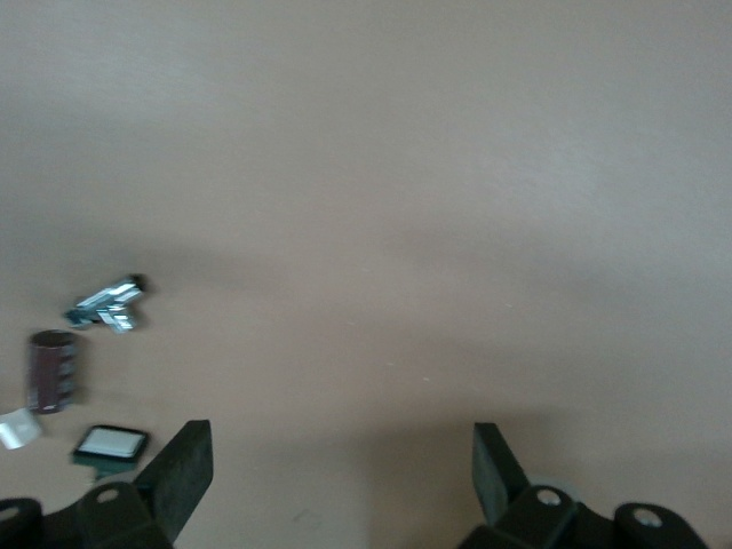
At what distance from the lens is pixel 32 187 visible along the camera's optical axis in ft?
1.068

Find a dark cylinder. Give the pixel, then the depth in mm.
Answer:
(52,370), 342 mm

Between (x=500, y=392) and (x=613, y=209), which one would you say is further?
(x=500, y=392)

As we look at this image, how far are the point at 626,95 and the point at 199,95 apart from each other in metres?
0.320

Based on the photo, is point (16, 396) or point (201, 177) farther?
point (16, 396)

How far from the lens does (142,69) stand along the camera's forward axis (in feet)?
1.015

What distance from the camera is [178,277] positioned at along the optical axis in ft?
1.153

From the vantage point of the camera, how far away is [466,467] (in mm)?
421

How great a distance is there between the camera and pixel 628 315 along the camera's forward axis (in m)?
0.389

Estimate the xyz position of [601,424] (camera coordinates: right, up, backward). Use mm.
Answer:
(220, -139, -419)

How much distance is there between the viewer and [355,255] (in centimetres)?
35.7

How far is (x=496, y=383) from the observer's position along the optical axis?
0.398 meters

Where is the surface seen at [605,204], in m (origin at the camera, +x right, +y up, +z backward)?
(0.193, 0.061, -0.360)

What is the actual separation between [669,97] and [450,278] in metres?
0.219

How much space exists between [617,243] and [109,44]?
1.361 ft

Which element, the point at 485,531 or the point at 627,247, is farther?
the point at 627,247

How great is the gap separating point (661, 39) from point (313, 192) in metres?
0.284

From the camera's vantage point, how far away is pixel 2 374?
364 mm
